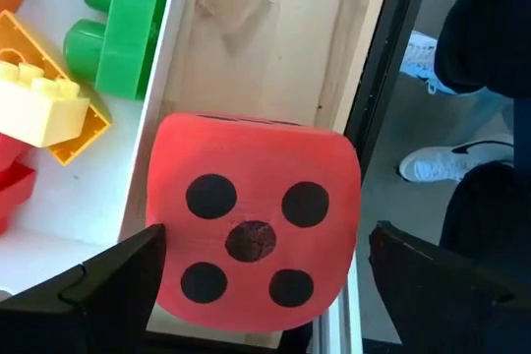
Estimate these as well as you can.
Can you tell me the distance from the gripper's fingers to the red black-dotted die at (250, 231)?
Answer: approx 0.006 metres
